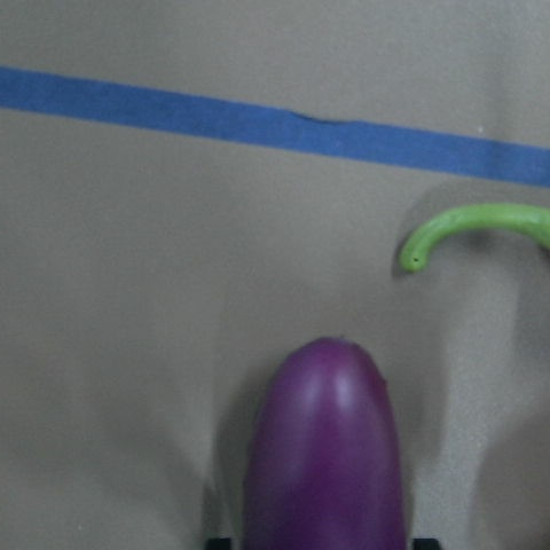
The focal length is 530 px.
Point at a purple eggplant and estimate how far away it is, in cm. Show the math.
Pixel: (323, 476)
Opposite edges: (252, 444), (397, 444)
Size in the image = 397 - 252 = 145 px
True size ≈ 3.7 cm
Depth = focal length · true size / size in the image = 530 · 3.7 / 145 = 13.5 cm
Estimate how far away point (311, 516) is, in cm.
12.4
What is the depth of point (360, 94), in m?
0.141
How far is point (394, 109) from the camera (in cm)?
14.2
